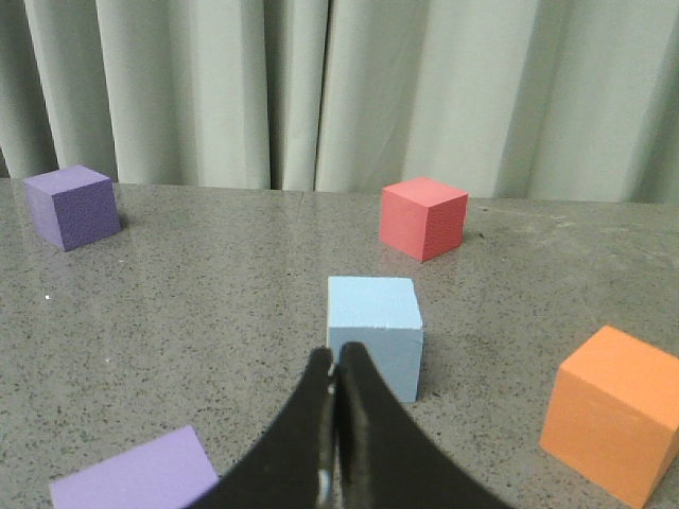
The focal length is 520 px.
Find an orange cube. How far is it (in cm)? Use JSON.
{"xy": [611, 423], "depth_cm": 27.5}
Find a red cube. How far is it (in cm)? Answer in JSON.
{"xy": [422, 209], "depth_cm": 49.0}
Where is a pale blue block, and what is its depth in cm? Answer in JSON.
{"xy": [373, 312], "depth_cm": 33.1}
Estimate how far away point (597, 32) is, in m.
0.60
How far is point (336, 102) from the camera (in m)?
0.62
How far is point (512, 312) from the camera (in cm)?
44.1
